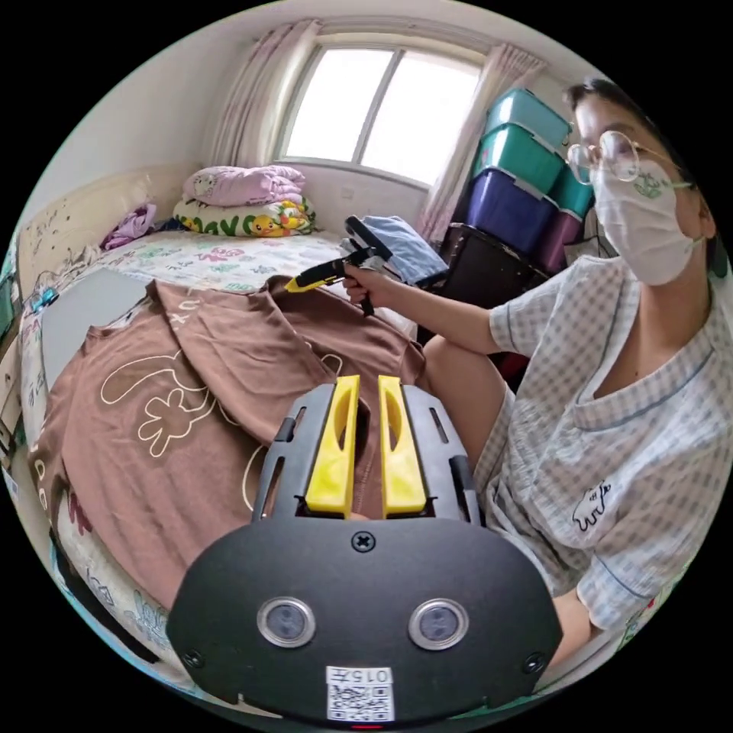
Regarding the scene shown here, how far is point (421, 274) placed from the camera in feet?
3.396

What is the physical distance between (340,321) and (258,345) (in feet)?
0.836

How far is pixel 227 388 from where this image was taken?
0.377 m

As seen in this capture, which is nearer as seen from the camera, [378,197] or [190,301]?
[190,301]

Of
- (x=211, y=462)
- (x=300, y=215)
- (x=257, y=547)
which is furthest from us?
(x=300, y=215)

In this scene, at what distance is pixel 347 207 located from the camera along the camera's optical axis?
1.803 m

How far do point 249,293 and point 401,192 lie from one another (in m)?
1.923

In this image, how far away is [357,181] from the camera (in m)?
1.629

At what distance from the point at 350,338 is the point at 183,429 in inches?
18.24

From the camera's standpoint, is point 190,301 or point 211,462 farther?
point 190,301

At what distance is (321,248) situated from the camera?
1.391 metres

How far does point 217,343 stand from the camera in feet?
1.470

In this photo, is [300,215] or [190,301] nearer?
[190,301]

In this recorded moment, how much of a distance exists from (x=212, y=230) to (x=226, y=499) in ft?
6.560

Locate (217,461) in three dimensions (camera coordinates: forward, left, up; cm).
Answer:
(27.4, 24.6, -14.3)

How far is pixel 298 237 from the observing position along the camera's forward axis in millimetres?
1588

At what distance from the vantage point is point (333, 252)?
1.361 meters

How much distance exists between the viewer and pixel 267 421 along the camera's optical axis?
354 millimetres

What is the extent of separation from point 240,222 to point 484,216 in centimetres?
175.0

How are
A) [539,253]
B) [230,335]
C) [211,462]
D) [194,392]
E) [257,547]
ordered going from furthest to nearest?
[539,253]
[230,335]
[194,392]
[211,462]
[257,547]

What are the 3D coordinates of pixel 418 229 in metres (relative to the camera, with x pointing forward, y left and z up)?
(1.677, -0.437, 1.306)

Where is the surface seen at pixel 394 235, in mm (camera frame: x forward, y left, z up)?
(1043, -134, 758)

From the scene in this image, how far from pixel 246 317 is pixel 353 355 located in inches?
13.16
